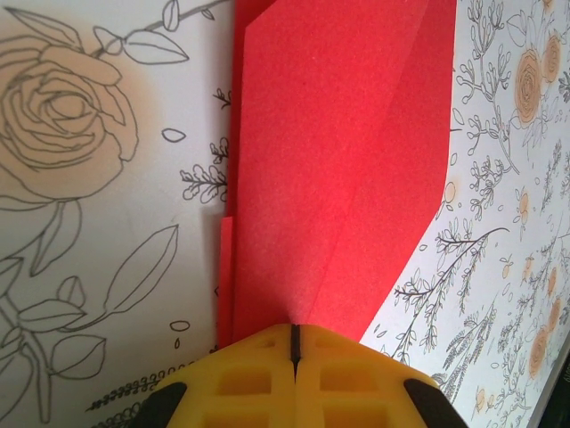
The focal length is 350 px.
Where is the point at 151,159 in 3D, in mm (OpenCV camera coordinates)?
(-27, -11, 68)

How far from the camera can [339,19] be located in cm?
8.7

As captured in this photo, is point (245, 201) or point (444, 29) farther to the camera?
point (444, 29)

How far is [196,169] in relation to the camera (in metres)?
0.07

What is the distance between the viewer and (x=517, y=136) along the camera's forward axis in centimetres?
18.7

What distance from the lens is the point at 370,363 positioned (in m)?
0.07

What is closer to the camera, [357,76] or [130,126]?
[130,126]

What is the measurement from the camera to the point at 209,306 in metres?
0.08

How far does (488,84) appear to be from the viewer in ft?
0.51

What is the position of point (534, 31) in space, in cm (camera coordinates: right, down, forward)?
(13.2, -9.8, 18.4)

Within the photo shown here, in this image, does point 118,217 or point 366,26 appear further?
point 366,26

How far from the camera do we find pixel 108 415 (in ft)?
0.22

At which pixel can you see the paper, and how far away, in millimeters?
(337, 160), 92 millimeters

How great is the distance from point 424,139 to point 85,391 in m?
0.12

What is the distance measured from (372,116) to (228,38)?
47 mm

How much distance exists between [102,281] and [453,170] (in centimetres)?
13.6

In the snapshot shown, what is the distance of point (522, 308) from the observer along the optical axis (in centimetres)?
22.8

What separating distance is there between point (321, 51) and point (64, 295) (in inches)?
2.97
